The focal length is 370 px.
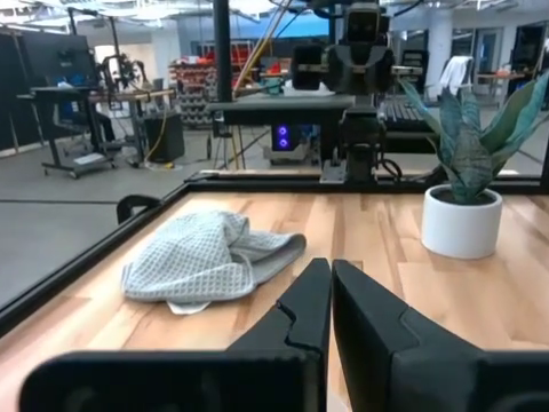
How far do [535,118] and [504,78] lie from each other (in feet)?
14.069

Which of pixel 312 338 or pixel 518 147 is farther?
pixel 518 147

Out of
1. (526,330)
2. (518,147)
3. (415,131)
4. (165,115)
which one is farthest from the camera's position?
(165,115)

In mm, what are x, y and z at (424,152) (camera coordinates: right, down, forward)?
(384, -136, 924)

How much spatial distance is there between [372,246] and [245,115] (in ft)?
2.226

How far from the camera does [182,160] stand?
3.793 m

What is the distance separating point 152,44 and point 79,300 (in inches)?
187.69

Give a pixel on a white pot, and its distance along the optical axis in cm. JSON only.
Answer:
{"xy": [461, 221], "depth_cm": 45.5}

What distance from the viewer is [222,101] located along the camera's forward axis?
3.583 ft

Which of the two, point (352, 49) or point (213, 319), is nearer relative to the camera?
point (213, 319)

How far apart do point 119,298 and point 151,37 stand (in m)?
4.792

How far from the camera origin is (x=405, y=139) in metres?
0.919

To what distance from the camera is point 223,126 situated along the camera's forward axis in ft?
3.719

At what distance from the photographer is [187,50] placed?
180.11 inches

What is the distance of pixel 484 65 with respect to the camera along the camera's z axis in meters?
3.999

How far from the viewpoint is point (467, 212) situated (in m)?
0.450

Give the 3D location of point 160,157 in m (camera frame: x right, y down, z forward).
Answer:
(-1.136, -0.487, 3.791)

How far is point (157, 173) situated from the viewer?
11.648 ft
